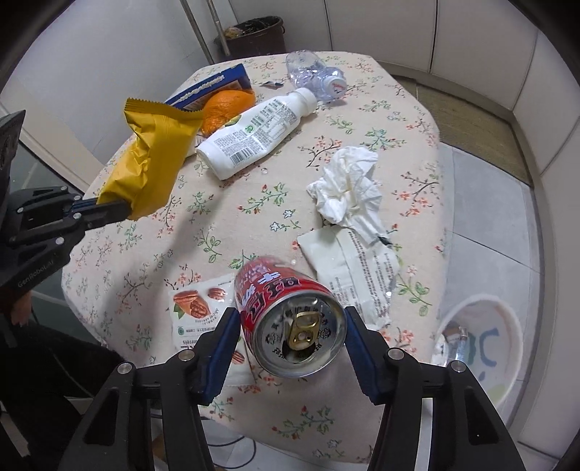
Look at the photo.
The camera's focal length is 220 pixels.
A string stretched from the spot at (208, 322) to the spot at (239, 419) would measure 9 cm.
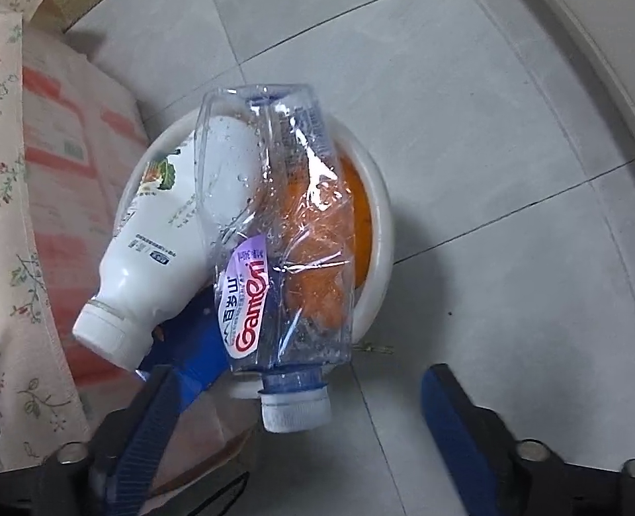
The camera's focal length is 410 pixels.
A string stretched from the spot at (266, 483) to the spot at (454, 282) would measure 29 cm.
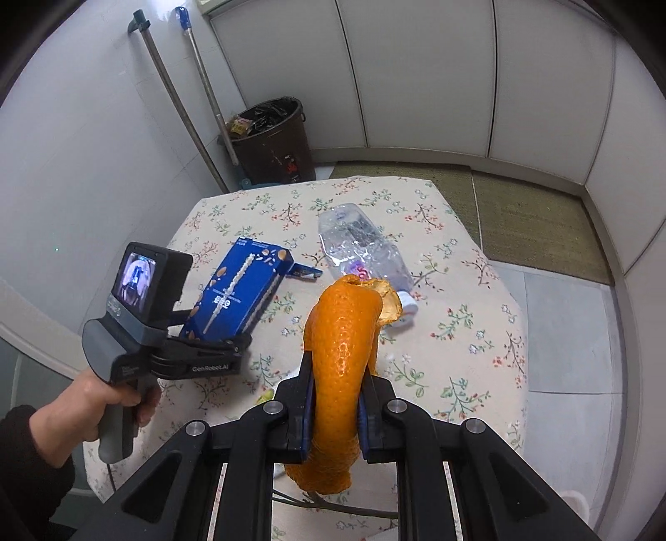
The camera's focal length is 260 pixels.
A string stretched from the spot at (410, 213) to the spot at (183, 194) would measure 57 cm.
